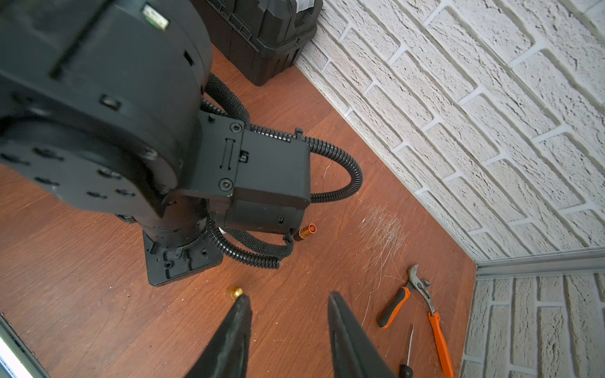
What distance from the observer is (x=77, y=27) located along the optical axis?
2.48 inches

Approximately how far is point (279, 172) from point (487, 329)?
72.6 cm

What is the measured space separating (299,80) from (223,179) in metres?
0.574

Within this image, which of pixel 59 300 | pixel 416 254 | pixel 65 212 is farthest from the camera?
pixel 416 254

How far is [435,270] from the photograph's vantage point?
545 mm

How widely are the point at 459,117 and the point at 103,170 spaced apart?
623 mm

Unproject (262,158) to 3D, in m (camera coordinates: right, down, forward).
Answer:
(-0.018, -0.015, 0.127)

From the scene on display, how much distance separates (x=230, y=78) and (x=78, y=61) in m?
0.500

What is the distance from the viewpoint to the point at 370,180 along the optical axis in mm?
574

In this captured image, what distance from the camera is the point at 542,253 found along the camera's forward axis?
0.529 meters

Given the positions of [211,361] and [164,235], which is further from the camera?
[164,235]

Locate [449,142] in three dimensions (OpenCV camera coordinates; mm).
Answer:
(388, -101, 524)

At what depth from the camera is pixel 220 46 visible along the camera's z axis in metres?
0.518

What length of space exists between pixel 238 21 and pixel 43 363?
57.2cm

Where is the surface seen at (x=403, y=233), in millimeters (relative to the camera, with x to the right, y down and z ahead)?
(286, 115, 549)

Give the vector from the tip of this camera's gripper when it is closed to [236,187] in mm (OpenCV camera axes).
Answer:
(-32, -50, 22)

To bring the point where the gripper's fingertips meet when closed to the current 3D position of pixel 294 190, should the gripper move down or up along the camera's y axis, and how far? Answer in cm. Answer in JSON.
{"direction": "up", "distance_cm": 4.8}

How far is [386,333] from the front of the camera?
0.430m

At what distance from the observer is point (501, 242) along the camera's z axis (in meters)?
0.578

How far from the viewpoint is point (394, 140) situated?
1.989ft

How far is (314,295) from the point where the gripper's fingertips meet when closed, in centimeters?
33.8

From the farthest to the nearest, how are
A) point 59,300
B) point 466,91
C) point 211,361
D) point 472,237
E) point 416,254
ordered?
point 472,237, point 416,254, point 466,91, point 59,300, point 211,361

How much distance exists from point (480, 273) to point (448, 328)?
0.818 ft

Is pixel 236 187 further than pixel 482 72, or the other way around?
pixel 482 72

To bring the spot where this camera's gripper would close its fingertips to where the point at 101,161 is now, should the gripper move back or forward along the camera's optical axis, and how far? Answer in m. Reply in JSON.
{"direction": "back", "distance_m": 0.024}

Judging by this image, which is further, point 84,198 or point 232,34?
point 232,34

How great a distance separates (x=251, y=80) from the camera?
530 mm
